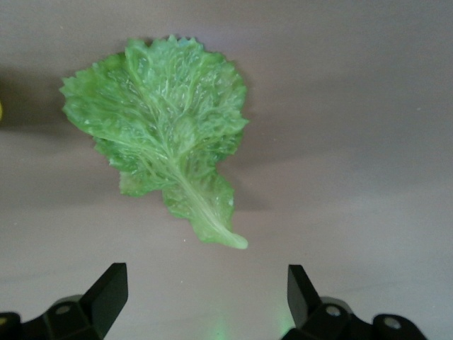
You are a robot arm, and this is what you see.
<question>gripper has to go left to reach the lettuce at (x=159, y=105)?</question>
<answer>Yes</answer>
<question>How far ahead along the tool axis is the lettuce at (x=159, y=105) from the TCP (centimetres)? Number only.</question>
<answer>2.6</answer>
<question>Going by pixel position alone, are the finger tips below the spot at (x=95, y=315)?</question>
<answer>No</answer>
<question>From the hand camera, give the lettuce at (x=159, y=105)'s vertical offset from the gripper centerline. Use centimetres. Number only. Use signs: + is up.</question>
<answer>10.0</answer>
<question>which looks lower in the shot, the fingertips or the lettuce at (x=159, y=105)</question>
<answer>The fingertips</answer>
